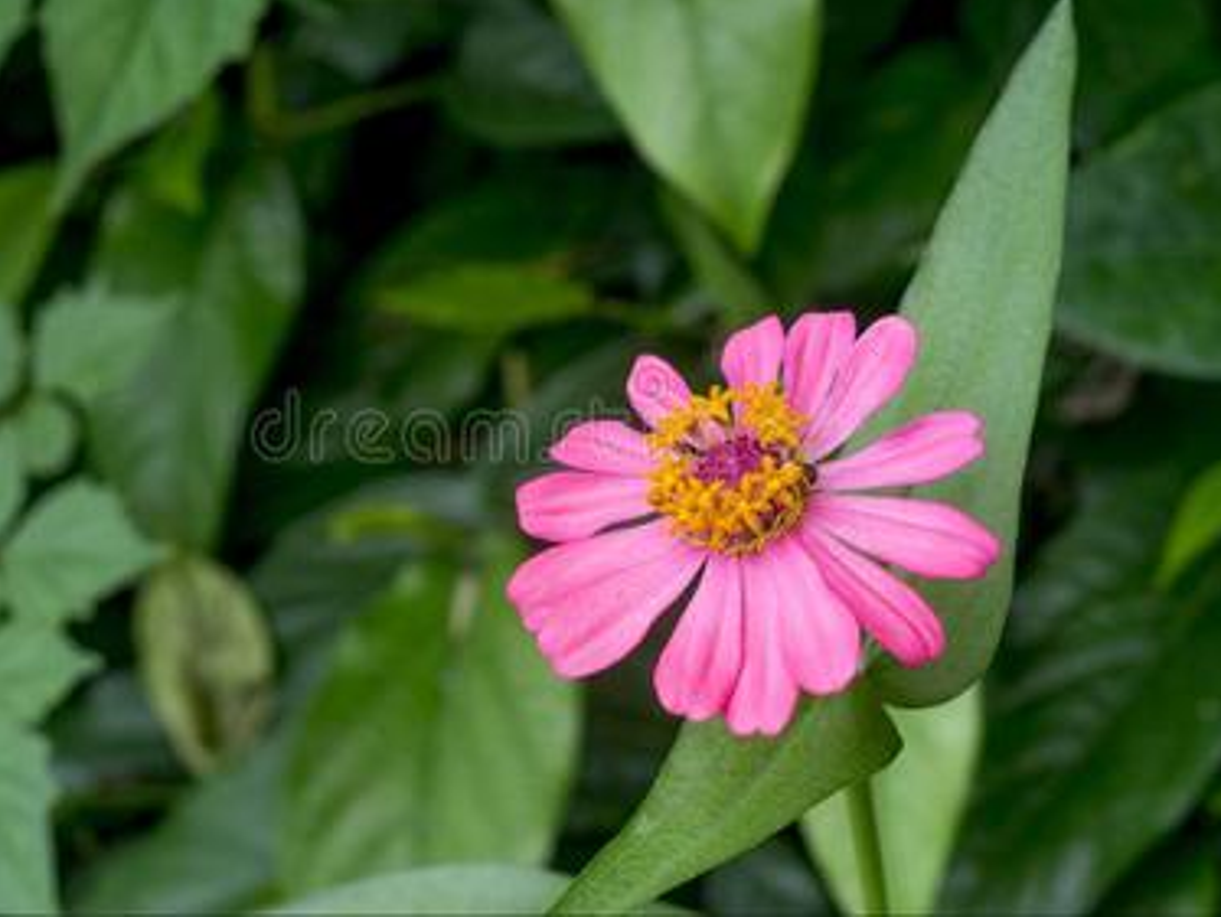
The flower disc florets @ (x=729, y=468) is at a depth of 0.35 meters.
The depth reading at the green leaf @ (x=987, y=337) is 0.35 meters.
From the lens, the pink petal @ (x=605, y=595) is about 0.34 meters away.
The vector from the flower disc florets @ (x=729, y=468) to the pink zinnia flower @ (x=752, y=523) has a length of 0.01 meters.
